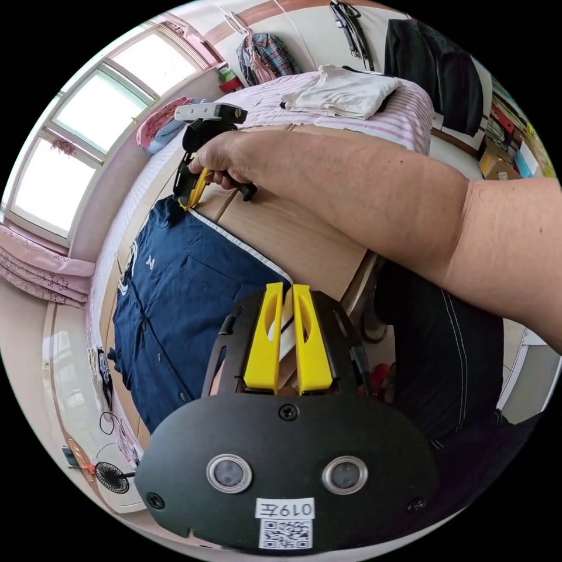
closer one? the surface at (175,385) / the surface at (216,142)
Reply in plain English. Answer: The surface at (216,142) is closest.
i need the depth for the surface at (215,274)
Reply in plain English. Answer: That's 268 mm.
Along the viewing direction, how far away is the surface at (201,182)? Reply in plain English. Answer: Roughly 272 mm from the viewpoint.
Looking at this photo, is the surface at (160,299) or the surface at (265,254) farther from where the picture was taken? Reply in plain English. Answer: The surface at (160,299) is the more distant one.
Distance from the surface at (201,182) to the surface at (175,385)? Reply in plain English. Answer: approx 419 mm
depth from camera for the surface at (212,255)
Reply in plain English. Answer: Its depth is about 281 mm.
